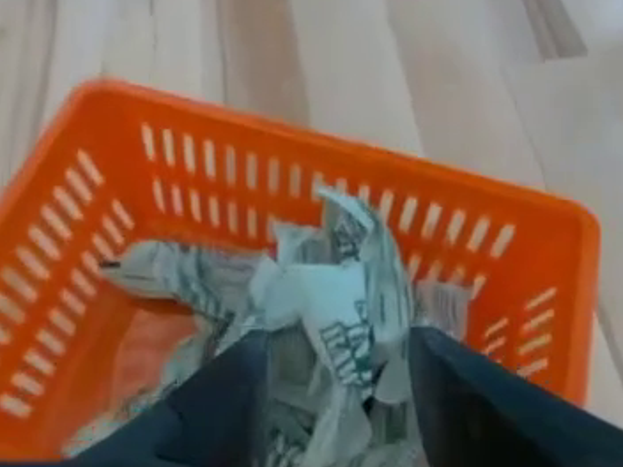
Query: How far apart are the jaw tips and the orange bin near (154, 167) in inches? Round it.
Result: 4 inches
